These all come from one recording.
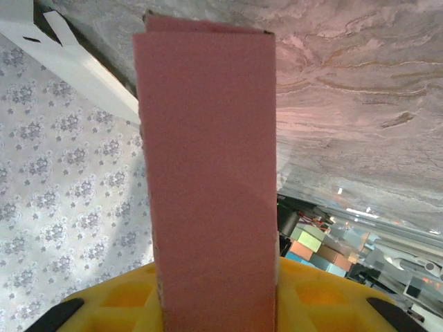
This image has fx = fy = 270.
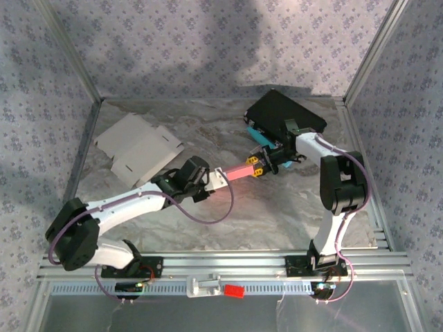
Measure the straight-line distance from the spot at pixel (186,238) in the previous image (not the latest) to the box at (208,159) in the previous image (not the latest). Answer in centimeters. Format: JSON {"answer_cm": 1.8}
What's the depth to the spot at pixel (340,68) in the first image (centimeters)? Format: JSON {"answer_cm": 13.6}
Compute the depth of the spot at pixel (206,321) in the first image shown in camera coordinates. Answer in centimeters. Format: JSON {"answer_cm": 6.5}
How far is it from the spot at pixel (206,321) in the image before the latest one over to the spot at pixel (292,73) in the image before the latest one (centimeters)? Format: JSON {"answer_cm": 14.1}
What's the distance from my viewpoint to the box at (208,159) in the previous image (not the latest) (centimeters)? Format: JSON {"answer_cm": 5.8}
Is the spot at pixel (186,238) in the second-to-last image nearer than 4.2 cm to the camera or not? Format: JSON {"answer": false}
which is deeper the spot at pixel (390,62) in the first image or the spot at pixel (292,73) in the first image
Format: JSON {"answer": "spot at pixel (292,73) in the first image"}
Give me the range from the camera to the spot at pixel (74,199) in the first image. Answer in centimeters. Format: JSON {"answer_cm": 70.0}
